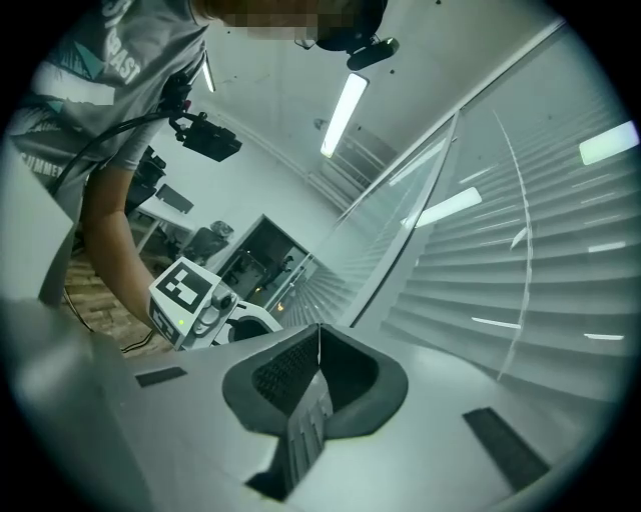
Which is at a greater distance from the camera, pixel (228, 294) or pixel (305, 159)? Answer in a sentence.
I think pixel (305, 159).
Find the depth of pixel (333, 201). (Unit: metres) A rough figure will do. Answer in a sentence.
I'd estimate 3.0 meters.
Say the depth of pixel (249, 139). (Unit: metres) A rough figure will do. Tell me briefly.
Depth: 2.9 meters.
